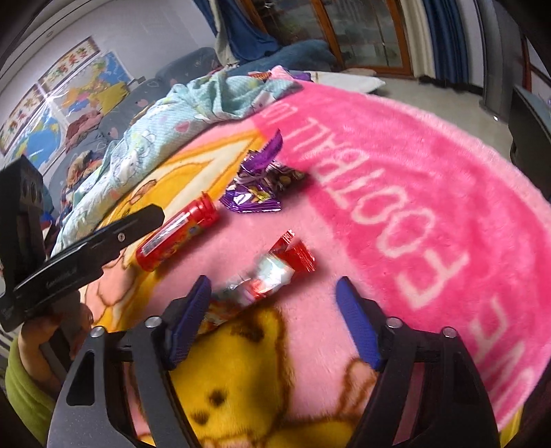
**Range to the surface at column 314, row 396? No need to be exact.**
I'd say 8cm.

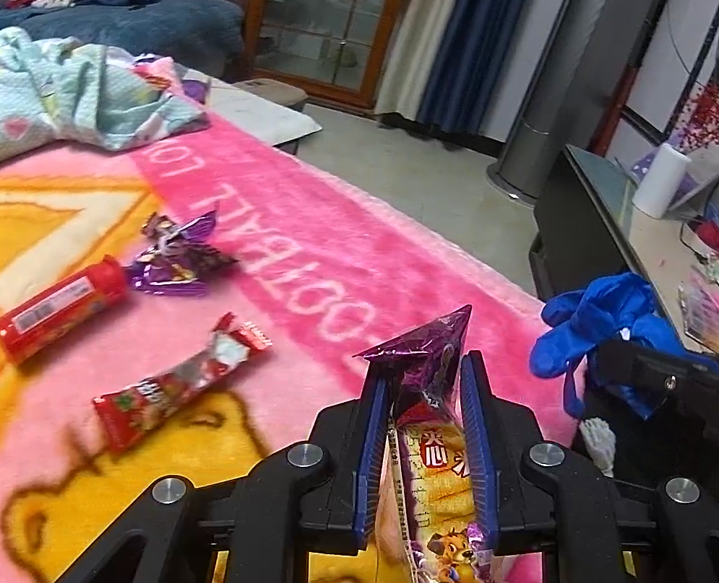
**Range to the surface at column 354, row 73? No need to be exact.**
I'd say 230cm.

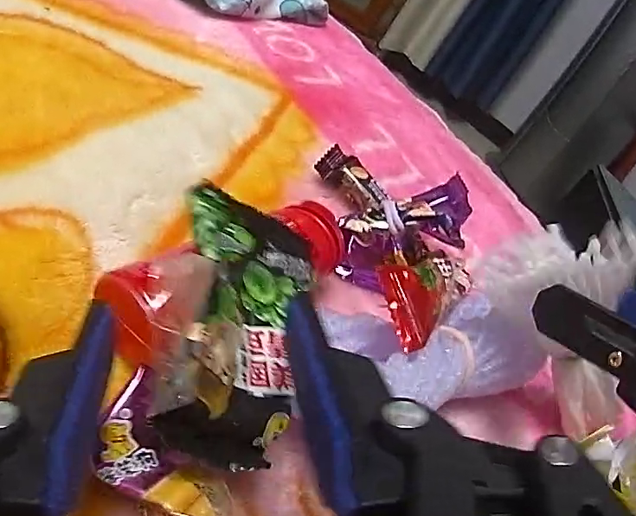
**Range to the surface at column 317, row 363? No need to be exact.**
I'd say 10cm.

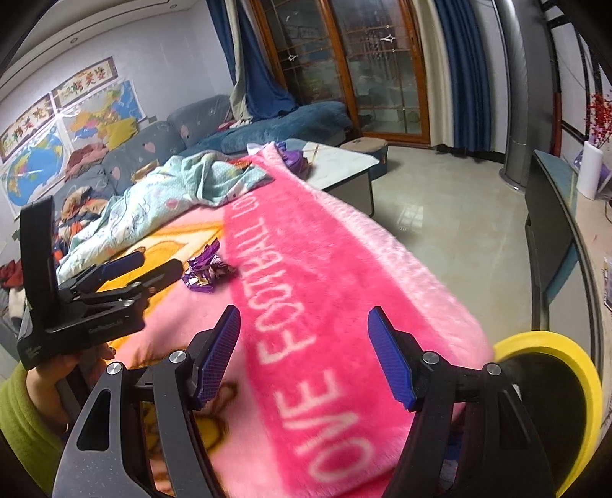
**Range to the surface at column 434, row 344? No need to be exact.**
I'd say 16cm.

